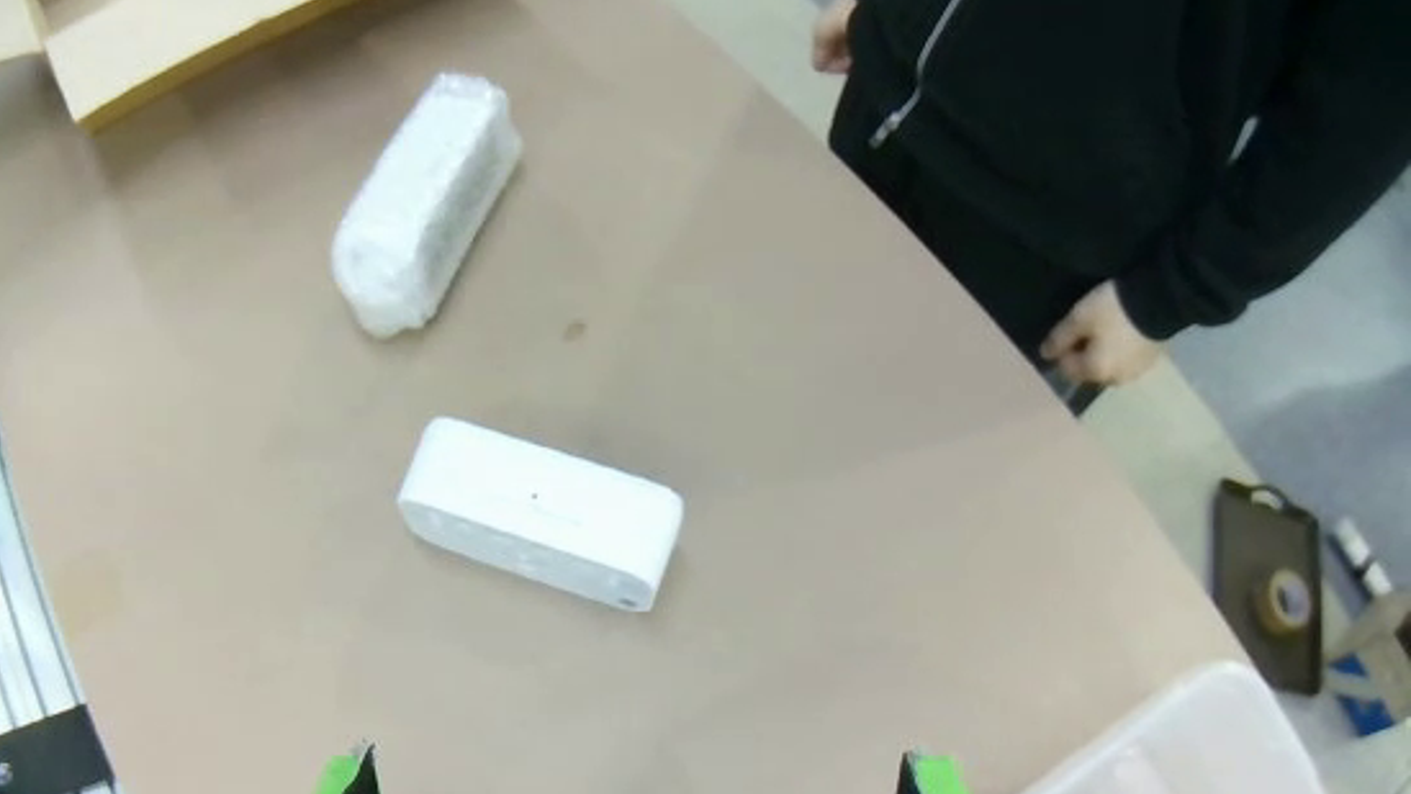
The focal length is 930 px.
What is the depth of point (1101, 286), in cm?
65.1
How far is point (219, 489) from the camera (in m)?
0.516
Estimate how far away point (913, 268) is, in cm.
58.4
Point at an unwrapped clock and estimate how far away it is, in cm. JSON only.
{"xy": [535, 507], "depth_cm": 43.5}
